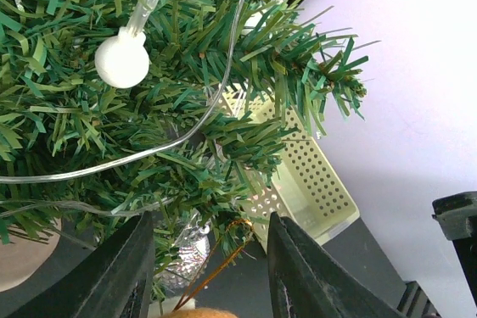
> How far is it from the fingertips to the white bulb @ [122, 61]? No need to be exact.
~6 centimetres.
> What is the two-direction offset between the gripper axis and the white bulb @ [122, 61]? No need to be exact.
Left by 3 centimetres, up by 5 centimetres.
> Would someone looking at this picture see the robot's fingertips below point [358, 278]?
No.
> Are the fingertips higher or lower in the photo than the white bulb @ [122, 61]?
Lower.
